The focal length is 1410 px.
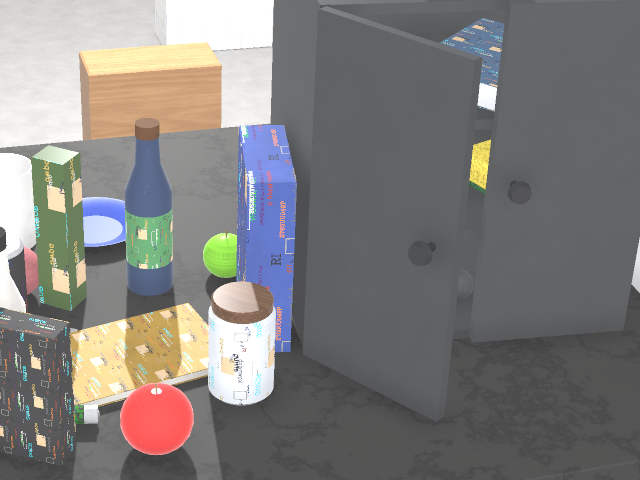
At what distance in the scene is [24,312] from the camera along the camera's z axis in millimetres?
1477

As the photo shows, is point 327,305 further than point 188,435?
Yes

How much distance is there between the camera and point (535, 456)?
1568 mm

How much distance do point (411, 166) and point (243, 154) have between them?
255 mm

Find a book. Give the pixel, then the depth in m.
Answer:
(138, 354), 1.687 m

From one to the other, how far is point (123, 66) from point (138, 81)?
46 millimetres

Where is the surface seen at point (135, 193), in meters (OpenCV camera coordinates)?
(-0.229, -0.058, 1.756)

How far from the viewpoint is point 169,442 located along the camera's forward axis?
1509 mm

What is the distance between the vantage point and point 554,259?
1717 millimetres

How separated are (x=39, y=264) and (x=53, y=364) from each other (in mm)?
339

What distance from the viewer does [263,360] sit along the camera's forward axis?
1.600m

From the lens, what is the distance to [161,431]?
4.920 ft

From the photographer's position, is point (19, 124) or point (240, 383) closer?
point (240, 383)

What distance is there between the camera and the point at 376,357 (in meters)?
1.635

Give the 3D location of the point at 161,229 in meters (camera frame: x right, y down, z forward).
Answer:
(-0.200, -0.013, 1.781)

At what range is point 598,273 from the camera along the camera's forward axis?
1.741m

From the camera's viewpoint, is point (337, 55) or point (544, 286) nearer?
point (337, 55)

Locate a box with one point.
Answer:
(59,227)

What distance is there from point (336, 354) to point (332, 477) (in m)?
0.197
